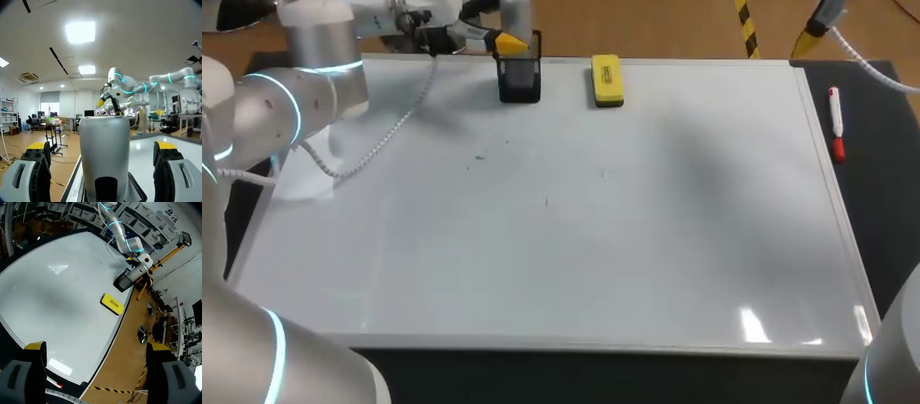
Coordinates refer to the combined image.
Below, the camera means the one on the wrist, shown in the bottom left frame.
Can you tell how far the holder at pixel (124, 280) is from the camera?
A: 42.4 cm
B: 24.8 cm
A
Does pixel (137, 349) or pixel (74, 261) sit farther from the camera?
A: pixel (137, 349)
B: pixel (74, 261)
A
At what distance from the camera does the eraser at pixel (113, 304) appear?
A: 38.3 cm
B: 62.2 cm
A
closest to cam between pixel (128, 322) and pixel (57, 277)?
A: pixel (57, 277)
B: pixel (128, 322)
A
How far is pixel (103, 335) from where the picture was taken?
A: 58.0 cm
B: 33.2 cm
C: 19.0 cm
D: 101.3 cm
B
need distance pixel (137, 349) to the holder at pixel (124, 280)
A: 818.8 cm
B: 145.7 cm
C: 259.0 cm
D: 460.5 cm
B
